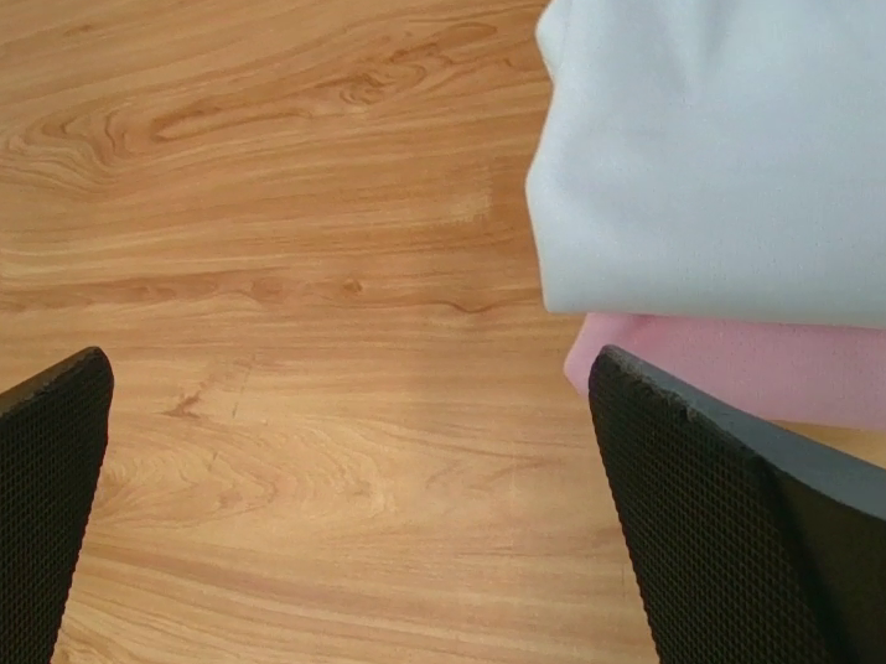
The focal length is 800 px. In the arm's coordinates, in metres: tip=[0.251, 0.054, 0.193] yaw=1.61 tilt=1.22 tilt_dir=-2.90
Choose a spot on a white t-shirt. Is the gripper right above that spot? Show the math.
White t-shirt: pixel (861, 76)
Going straight down, the gripper lands at: (598, 420)
Gap right in the image ~ 0.095 m
Gap up in the image ~ 0.074 m
Image right, in the arm's axes = (cos(yaw), sin(yaw)) = (cos(1.61), sin(1.61)) = (-0.039, 0.999)
Image up, in the arm's axes = (-sin(yaw), cos(yaw)) = (-0.999, -0.039)
Move = gap right * image right + gap up * image up = 0.095 * (-0.039, 0.999) + 0.074 * (-0.999, -0.039) = (-0.078, 0.092) m
Goal = tip + move = (0.251, 0.054) + (-0.078, 0.092) = (0.173, 0.146) m
Length of the move = sqrt((-0.078)**2 + 0.092**2) = 0.121 m
Lined up (within 0.02 m)? 0.121 >= 0.02, so no
